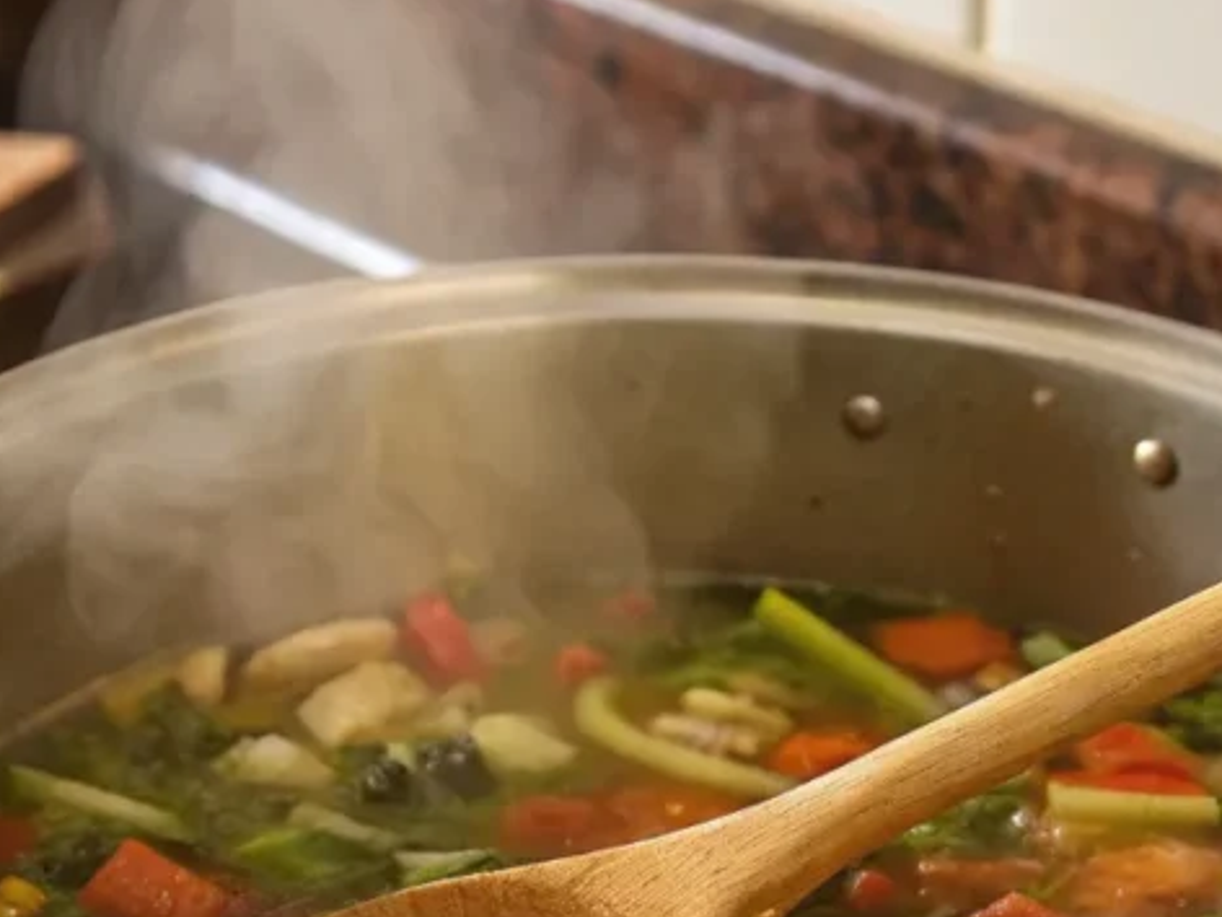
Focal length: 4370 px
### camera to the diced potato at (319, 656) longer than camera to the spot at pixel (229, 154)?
No

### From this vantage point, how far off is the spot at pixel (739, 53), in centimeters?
79.8 centimeters

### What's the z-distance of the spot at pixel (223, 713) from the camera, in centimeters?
74.3 centimeters

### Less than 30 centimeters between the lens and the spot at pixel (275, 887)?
No

